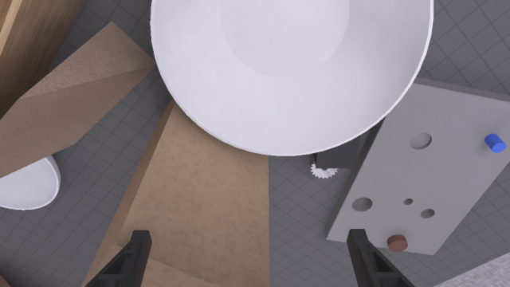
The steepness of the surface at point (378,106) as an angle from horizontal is 76°.
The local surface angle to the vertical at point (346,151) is 90°.
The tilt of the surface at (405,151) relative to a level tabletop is 0°.
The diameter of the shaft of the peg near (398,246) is 2 cm.
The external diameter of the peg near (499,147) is 1 cm.
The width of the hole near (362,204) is 2 cm.
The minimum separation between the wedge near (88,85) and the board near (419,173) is 18 cm.
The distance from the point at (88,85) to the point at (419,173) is 27 cm.
